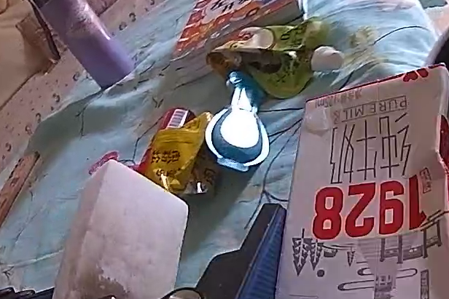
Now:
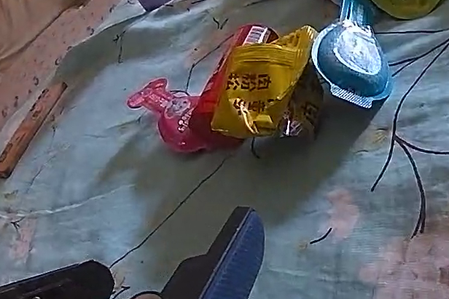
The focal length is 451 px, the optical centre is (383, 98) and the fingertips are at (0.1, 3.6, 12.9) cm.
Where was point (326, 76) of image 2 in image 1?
[216, 151]
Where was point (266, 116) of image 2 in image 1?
[176, 180]
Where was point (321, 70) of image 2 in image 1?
[212, 147]
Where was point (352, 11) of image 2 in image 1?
[242, 96]
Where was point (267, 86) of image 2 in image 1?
[178, 159]
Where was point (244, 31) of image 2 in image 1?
[169, 114]
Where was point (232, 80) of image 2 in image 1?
[155, 156]
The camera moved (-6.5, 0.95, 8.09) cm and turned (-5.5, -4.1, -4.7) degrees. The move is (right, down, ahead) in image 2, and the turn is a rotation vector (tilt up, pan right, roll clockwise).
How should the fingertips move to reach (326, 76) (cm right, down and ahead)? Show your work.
In image 1: (216, 151)
Lens distortion: too large to triangulate
Depth by eye ≈ 21.1 cm
Right of the camera = (x - centre x) · depth / focal length = (326 - 383) · 21.1 / 451 = -2.7 cm
Down from the camera = (y - centre y) · depth / focal length = (76 - 98) · 21.1 / 451 = -1.0 cm
Offset = (right, down, depth) - fingertips = (-2.7, -1.0, 21.1) - (0.1, 3.6, 12.9) = (-2.8, -4.6, 8.2) cm
Between the fingers? no
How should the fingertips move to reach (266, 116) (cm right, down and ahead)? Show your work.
In image 1: (176, 180)
Lens distortion: too large to triangulate
Depth by eye ≈ 20.8 cm
Right of the camera ≈ -5.6 cm
Down from the camera ≈ 0.8 cm
Offset = (right, down, depth) - fingertips = (-5.6, 0.8, 20.8) - (0.1, 3.6, 12.9) = (-5.7, -2.8, 7.9) cm
Between the fingers? no
